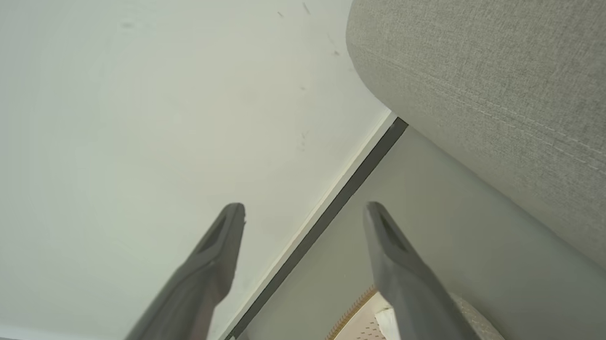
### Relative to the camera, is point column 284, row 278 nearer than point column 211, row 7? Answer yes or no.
no

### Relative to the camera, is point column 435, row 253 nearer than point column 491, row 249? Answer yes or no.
no

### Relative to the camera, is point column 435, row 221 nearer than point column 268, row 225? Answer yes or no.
yes

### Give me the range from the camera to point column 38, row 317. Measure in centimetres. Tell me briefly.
It's roughly 80.4 centimetres from the lens.

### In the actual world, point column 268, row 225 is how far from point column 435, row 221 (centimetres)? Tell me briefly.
My estimate is 41.9 centimetres.

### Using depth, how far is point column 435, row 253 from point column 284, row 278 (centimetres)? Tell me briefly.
About 51.0 centimetres apart.

